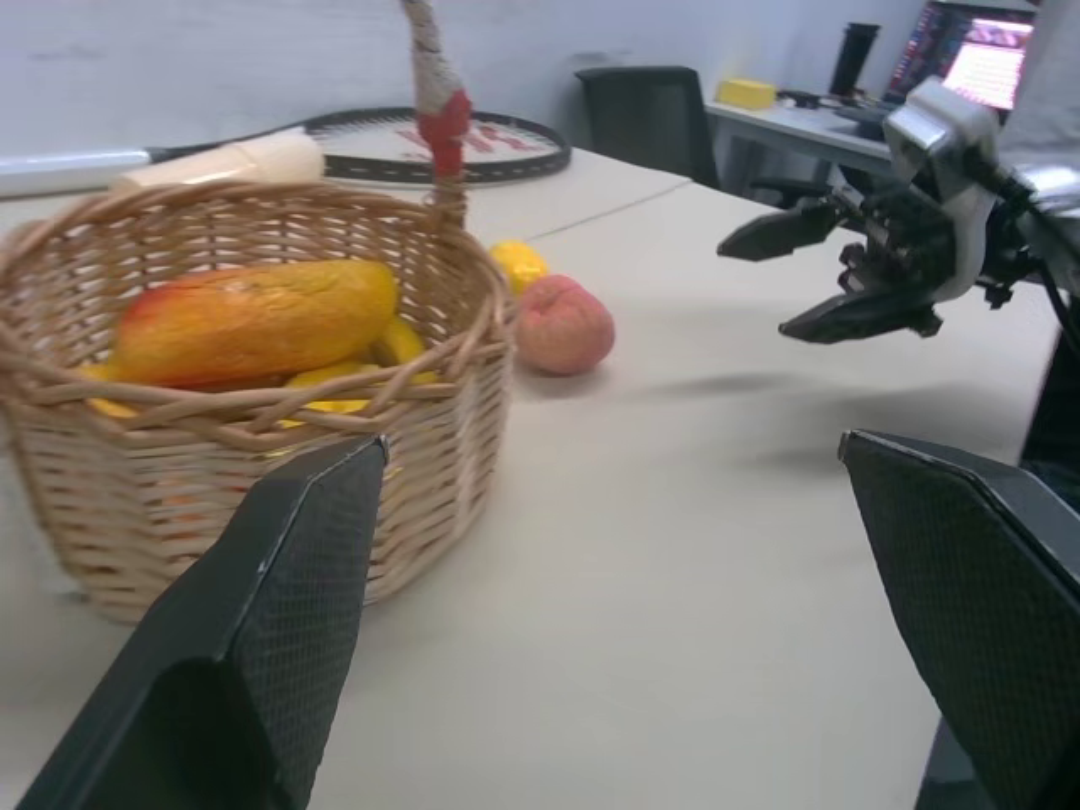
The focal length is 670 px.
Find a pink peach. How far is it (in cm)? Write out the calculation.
Position in the image: (564, 328)
Opposite edges: (565, 277), (565, 373)
Apparent span = 373 - 277 = 96 px
Physical span: about 5.7 cm
Depth = focal length * physical span / apparent span = 670 * 5.7 / 96 = 39.8 cm
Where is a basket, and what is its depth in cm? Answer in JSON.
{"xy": [137, 493], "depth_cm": 19.4}
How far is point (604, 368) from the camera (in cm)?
42.2
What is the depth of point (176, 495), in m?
0.193
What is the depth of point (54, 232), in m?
0.266
